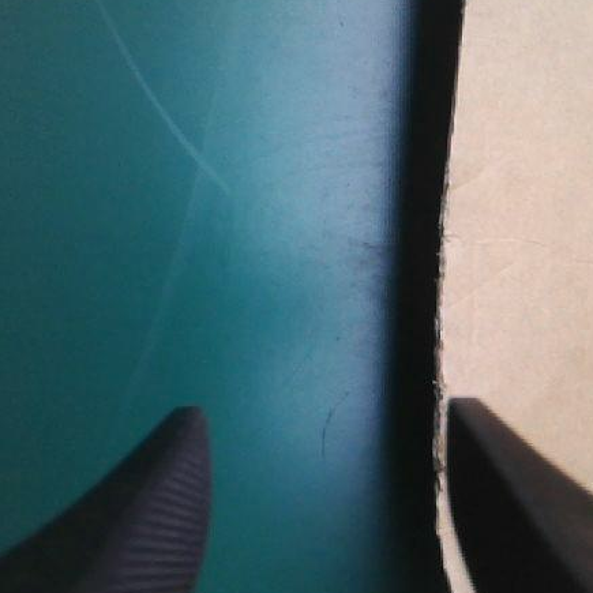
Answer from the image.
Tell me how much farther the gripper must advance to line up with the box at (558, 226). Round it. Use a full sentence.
The along-axis distance from the fingertips to the box at (558, 226) works out to 14 centimeters.

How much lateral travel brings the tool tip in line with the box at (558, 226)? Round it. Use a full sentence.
The horizontal offset in the image from the tool tip to the box at (558, 226) is 9 centimeters right.

